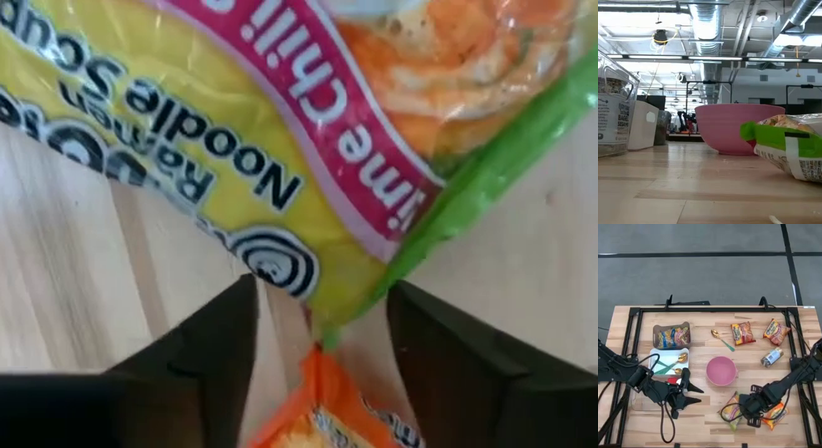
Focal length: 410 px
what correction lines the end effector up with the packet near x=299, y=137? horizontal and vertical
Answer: left 8 mm / up 44 mm
